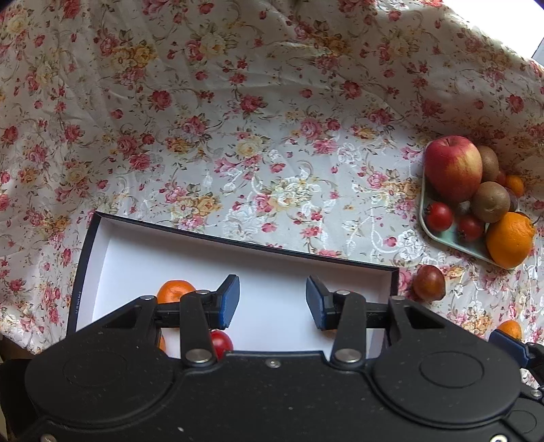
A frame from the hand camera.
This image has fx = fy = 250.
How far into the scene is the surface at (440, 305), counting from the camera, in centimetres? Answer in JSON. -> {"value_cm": 22.4}
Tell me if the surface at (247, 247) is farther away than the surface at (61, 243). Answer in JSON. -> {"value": false}
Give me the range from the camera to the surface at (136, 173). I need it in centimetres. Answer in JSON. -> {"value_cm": 29.2}
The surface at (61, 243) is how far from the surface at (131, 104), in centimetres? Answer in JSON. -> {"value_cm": 22.2}
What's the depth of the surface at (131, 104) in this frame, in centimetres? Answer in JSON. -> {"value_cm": 23.5}
